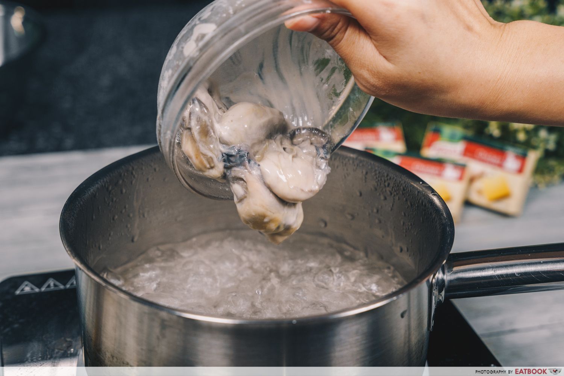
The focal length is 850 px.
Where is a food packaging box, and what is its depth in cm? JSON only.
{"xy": [485, 166], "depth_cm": 65.2}
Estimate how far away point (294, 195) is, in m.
0.42
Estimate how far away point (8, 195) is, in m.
0.64
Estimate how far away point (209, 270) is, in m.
0.50
